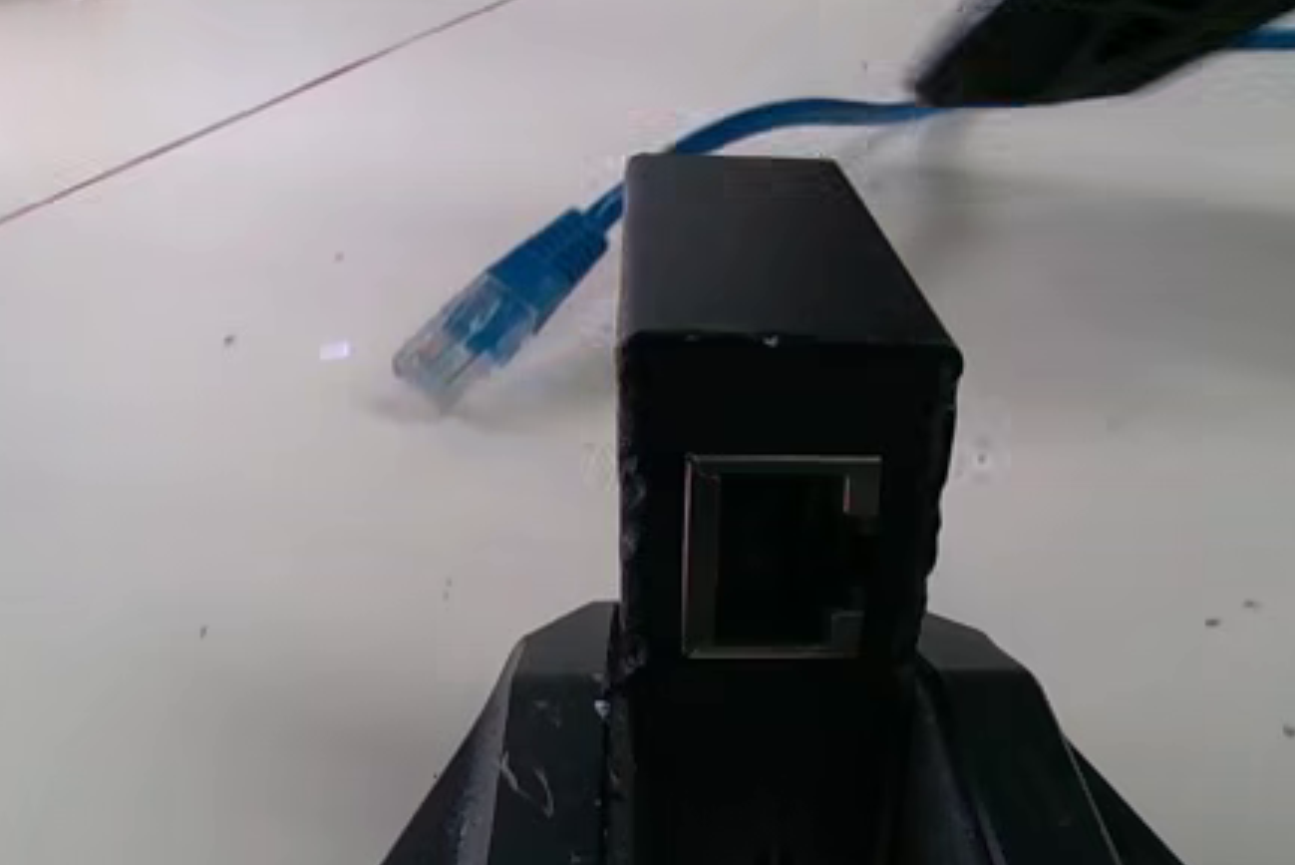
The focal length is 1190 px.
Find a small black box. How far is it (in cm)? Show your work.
Position in the image: (770, 570)
Opposite edges: (624, 590), (924, 595)
Size in the image = √((924 - 624)² + (595 - 590)²) = 300 px
True size ≈ 1.9 cm
Distance = focal length × true size / size in the image = 1190 × 1.9 / 300 = 7.5 cm
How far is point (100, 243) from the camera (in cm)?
23.2
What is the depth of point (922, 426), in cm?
7.2
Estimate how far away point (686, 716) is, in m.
0.078
